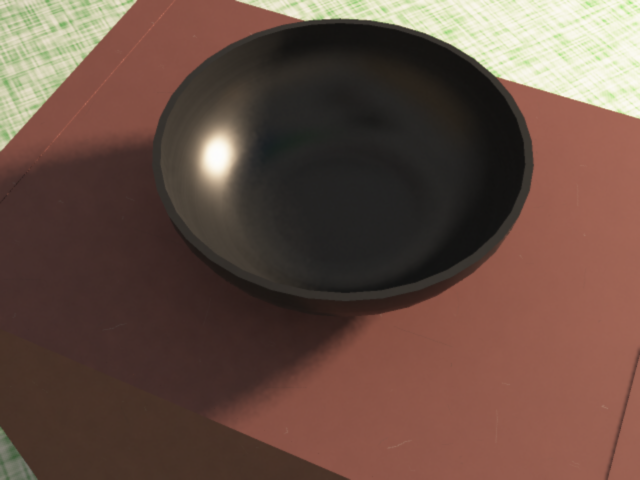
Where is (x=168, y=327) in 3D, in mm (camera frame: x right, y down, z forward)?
(-56, 32, 317)

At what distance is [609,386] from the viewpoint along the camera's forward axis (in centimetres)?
30.2

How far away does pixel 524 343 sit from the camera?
313 mm

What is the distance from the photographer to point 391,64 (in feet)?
1.184

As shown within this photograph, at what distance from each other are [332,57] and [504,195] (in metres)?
0.097

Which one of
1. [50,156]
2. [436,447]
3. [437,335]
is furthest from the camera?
[50,156]

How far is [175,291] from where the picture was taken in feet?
1.070

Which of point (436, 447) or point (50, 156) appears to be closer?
point (436, 447)

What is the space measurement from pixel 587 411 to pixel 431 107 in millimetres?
137

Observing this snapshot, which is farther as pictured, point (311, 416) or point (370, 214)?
point (370, 214)

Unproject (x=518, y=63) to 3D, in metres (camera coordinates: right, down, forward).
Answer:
(0.239, -0.212, 1.036)

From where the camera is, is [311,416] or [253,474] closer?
[311,416]

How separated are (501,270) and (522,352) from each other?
3.6cm

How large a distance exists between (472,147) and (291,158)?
7.5cm

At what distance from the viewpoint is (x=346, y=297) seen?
0.273 metres

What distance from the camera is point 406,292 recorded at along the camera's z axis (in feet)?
0.901

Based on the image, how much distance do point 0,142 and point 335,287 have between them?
0.745 m

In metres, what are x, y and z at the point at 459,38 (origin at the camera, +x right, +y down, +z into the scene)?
(0.172, -0.249, 1.063)

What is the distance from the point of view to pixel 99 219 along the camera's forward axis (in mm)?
347

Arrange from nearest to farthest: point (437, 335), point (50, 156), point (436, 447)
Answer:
point (436, 447)
point (437, 335)
point (50, 156)

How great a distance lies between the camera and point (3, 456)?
2.429 ft

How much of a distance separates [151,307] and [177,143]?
6.3 centimetres

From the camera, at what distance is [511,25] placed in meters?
1.078
